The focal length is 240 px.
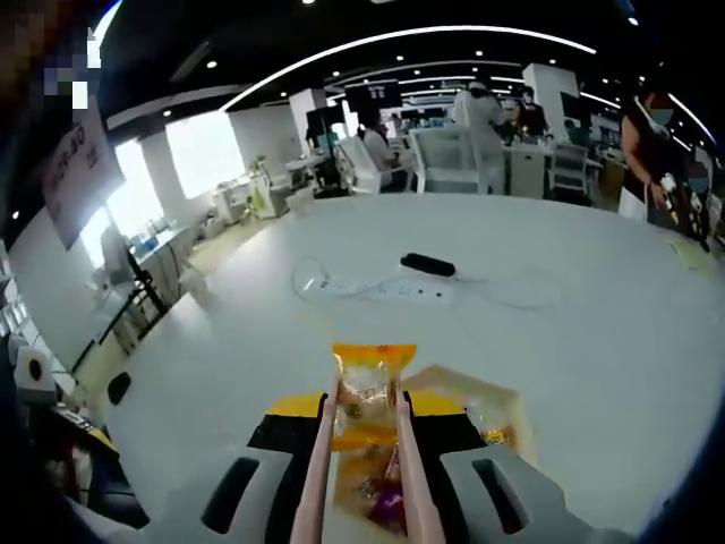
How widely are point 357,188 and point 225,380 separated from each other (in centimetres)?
194.5

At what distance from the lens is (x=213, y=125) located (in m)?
3.511

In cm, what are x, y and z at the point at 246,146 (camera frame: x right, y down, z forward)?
(-269.3, -303.2, 433.7)

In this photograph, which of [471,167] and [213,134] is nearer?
[471,167]

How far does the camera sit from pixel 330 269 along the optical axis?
54.5cm

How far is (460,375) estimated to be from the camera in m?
0.244

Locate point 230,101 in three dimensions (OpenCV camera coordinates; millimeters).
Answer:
(-2807, -3731, 3356)

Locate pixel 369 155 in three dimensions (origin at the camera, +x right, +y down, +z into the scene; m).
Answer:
(0.030, -0.963, 1.676)

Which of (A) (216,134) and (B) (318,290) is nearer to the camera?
(B) (318,290)

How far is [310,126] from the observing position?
10.823 feet

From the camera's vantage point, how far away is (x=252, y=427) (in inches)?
10.23

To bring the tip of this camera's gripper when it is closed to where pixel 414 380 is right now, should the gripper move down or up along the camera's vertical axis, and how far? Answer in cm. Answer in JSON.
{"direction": "down", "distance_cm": 5.9}

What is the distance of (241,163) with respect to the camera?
4.355 meters

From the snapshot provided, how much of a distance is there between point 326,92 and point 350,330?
22.646 feet

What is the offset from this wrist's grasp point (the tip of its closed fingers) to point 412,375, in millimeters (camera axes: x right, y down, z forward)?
(43, 53, 131)

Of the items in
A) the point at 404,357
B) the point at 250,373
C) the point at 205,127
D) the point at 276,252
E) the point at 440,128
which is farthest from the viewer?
the point at 205,127

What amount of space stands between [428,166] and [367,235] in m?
1.111

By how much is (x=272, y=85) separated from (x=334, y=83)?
5.850 ft

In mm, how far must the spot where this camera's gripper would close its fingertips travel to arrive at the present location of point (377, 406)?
16

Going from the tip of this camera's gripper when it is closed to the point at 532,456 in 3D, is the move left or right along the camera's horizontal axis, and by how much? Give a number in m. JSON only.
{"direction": "right", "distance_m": 0.167}

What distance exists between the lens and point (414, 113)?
496.6 cm

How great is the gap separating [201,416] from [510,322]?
0.513m

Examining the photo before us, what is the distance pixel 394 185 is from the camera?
1873mm

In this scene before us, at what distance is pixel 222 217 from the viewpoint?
152.68 inches

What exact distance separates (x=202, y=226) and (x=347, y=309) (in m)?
4.624

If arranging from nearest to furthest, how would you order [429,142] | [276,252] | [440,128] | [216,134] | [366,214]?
[276,252] < [366,214] < [440,128] < [429,142] < [216,134]

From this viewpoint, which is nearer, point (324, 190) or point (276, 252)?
point (276, 252)
